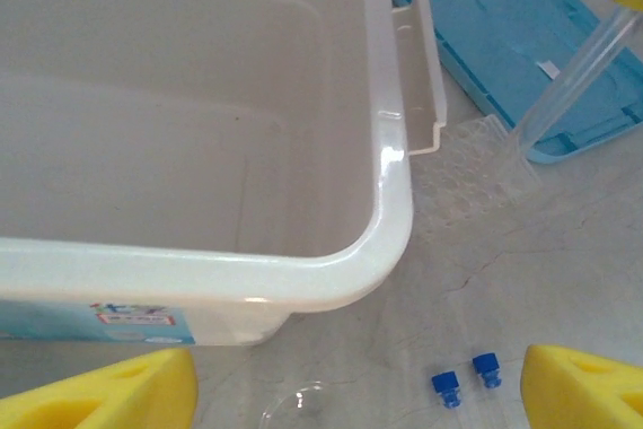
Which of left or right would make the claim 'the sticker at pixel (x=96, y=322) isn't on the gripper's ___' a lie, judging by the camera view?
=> Left.
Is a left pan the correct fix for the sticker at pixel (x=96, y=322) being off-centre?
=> Yes.
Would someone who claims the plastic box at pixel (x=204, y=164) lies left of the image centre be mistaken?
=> No.
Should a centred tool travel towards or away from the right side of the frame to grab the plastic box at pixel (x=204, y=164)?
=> Away from.
